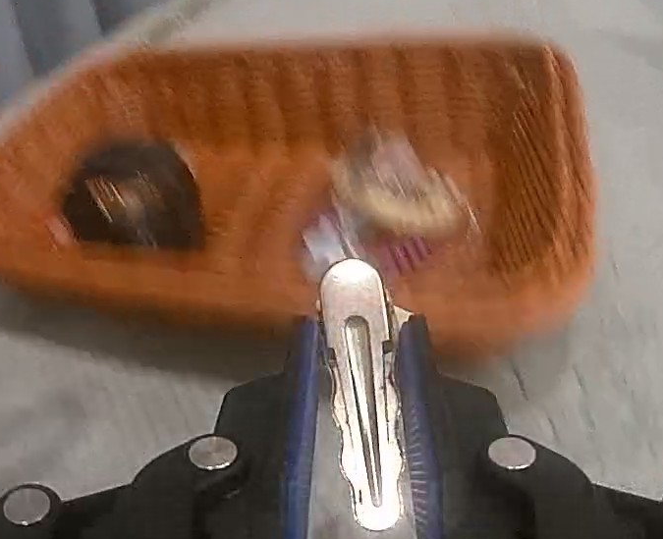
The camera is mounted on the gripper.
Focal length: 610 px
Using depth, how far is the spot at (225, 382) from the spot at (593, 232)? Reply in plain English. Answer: About 6 in apart.
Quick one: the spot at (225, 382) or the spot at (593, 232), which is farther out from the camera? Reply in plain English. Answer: The spot at (225, 382) sits farther back.
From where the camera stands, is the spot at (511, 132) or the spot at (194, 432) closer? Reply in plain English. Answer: The spot at (194, 432) is closer to the camera.
